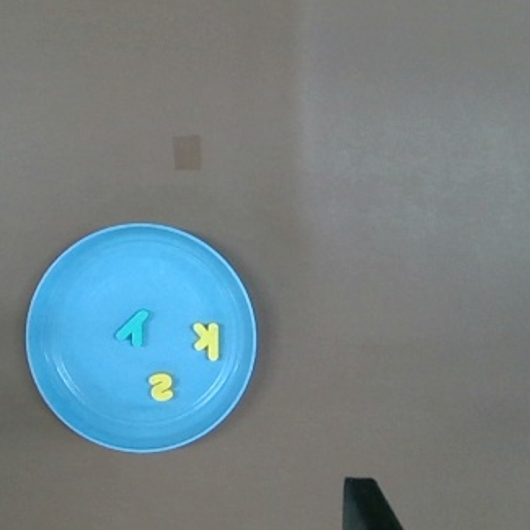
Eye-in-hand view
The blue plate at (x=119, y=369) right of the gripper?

No.

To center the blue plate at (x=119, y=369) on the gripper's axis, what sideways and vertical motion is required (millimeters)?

Left by 61 mm, then down by 76 mm.

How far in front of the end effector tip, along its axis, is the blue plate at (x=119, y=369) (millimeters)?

394 mm.

